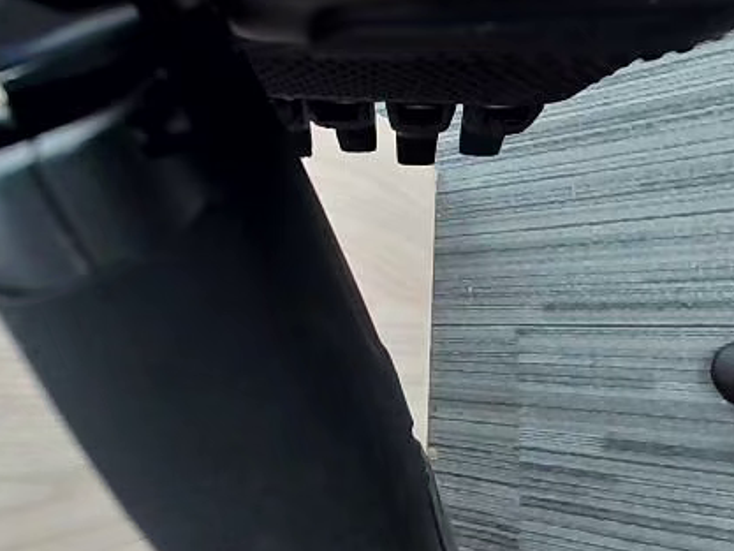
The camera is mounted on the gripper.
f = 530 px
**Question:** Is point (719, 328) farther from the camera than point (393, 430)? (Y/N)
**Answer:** Y.

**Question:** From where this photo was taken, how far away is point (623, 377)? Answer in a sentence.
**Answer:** Point (623, 377) sits 22.5 inches from the camera.

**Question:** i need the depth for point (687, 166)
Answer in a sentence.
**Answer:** The distance between the camera and point (687, 166) comes out to 21.7 inches.

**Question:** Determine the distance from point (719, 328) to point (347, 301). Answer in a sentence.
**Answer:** Point (719, 328) and point (347, 301) are 22.7 inches apart.

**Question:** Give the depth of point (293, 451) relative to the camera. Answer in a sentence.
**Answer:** From where the picture was taken, point (293, 451) is about 2.6 inches away.

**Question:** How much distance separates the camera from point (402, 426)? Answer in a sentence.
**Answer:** Along the camera's viewing axis, point (402, 426) is 3.2 inches out.

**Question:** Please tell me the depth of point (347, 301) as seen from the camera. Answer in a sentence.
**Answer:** The camera sees point (347, 301) at a depth of 2.7 inches.

